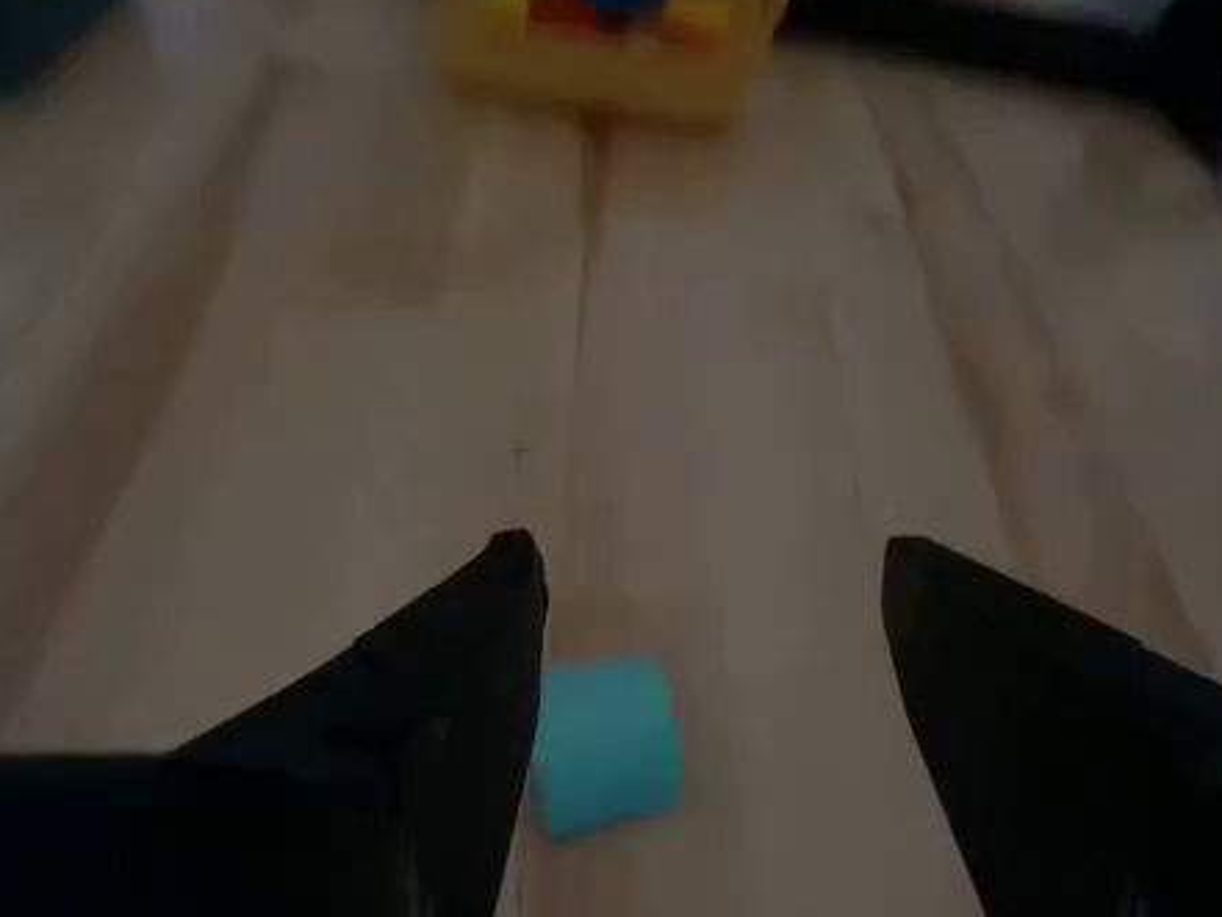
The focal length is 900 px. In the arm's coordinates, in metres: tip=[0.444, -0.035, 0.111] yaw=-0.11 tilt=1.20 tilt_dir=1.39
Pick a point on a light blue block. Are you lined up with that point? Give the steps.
Light blue block: pixel (605, 732)
Going straight down, the gripper lands at: (605, 908)
Offset right in the picture ≈ -0.004 m
Offset up in the picture ≈ 0.028 m
Picture right, in the arm's axes = (cos(yaw), sin(yaw)) = (cos(-0.11), sin(-0.11)) = (0.994, -0.110)
Picture up, in the arm's axes = (-sin(yaw), cos(yaw)) = (0.110, 0.994)
Move = offset right * picture right + offset up * picture up = -0.004 * (0.994, -0.110) + 0.028 * (0.110, 0.994) = (-0.001, 0.028) m
Target = tip + move = (0.444, -0.035) + (-0.001, 0.028) = (0.443, -0.007) m
Distance to move = sqrt((-0.001)^2 + 0.028^2) = 0.028 m
Lined up (within 0.02 m)? 0.028 >= 0.02, so no
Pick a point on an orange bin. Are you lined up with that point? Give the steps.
Orange bin: pixel (624, 73)
Going straight down, the gripper lands at: (605, 908)
Offset right in the picture ≈ -0.010 m, after correcting for the viewing angle (in raw pixels, the point is right of the landing spot)
Offset up in the picture ≈ 0.310 m
Picture right, in the arm's axes = (cos(yaw), sin(yaw)) = (cos(-0.11), sin(-0.11)) = (0.994, -0.110)
Picture up, in the arm's axes = (-sin(yaw), cos(yaw)) = (0.110, 0.994)
Move = offset right * picture right + offset up * picture up = -0.010 * (0.994, -0.110) + 0.310 * (0.110, 0.994) = (0.024, 0.309) m
Target = tip + move = (0.444, -0.035) + (0.024, 0.309) = (0.468, 0.274) m
Distance to move = sqrt(0.024^2 + 0.309^2) = 0.310 m
Lined up (within 0.02 m)? 0.310 >= 0.02, so no
